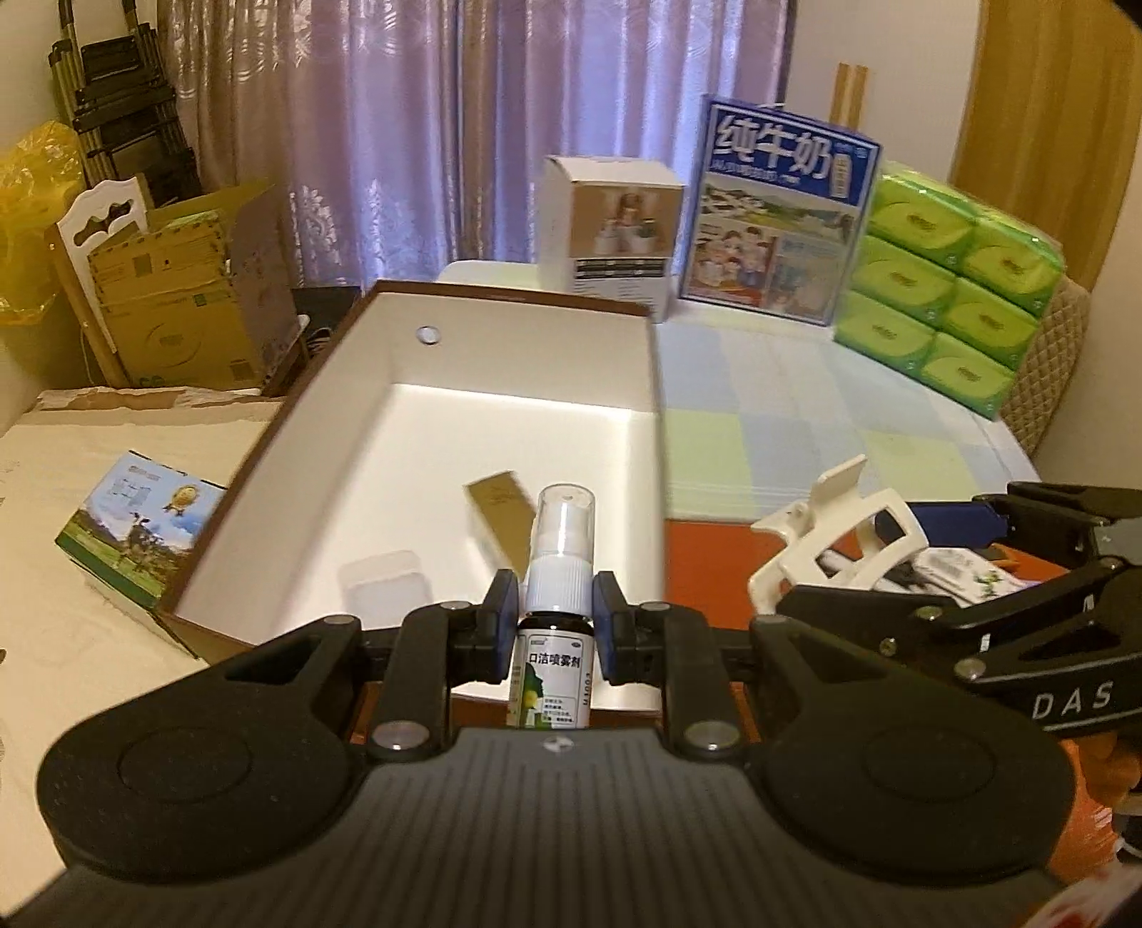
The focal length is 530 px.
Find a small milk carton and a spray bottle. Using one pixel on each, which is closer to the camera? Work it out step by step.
Small milk carton: at (783, 185), depth: about 55.7 cm
Spray bottle: at (553, 659), depth: about 12.5 cm
Comparison: 12.5 < 55.7
Answer: spray bottle
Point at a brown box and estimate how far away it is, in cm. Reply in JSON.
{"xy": [196, 301], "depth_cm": 87.4}
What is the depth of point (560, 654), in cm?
12.6
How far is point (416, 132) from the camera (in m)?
1.305
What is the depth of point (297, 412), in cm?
33.1
